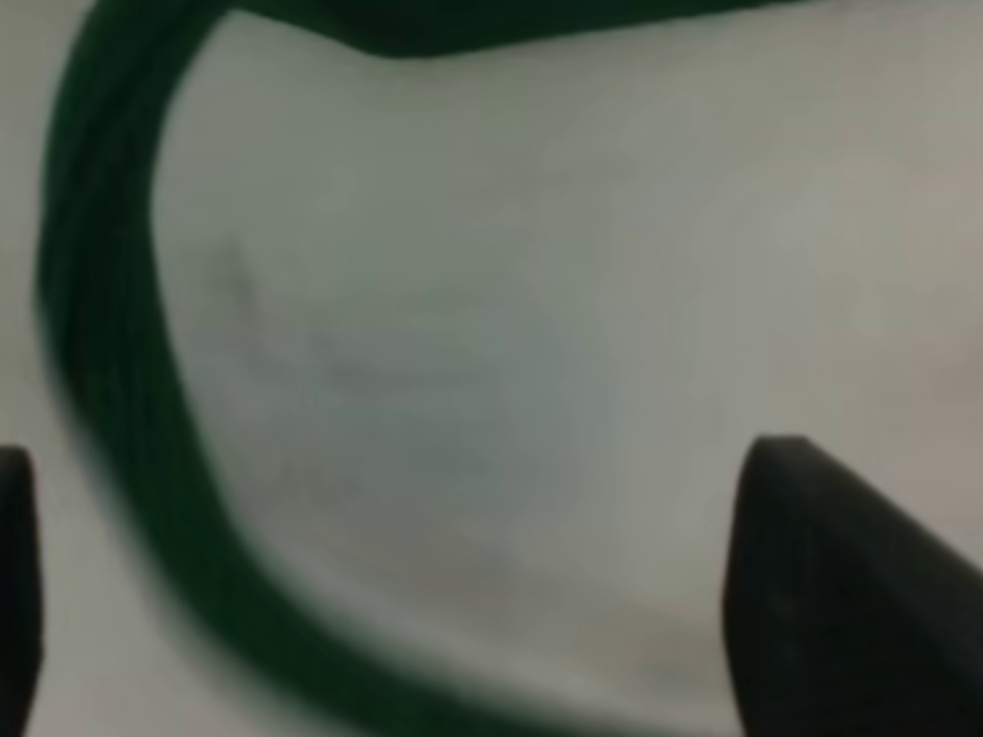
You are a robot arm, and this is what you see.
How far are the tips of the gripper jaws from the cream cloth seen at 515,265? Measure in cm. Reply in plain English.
13.9 cm in a straight line.
